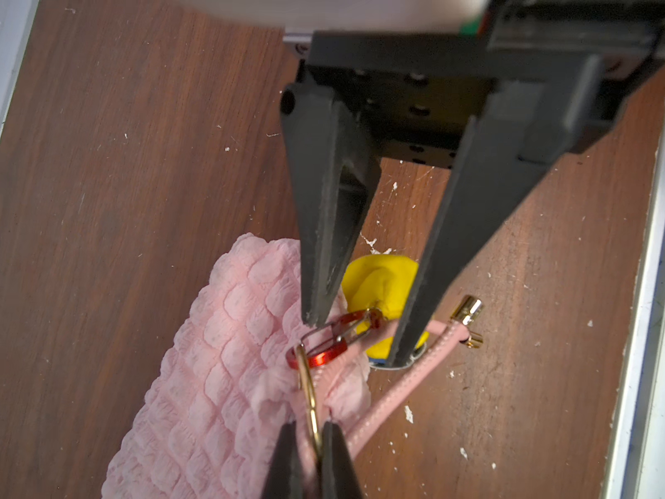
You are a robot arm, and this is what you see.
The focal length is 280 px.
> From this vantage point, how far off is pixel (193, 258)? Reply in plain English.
11.0 inches or so.
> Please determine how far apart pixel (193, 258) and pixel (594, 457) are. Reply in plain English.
~14.8 inches
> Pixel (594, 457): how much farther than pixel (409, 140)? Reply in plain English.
4.2 inches behind.
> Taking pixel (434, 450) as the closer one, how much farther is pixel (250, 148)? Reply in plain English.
The gap is 2.7 inches.
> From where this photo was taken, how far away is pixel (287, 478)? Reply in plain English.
Maybe 2.6 inches.
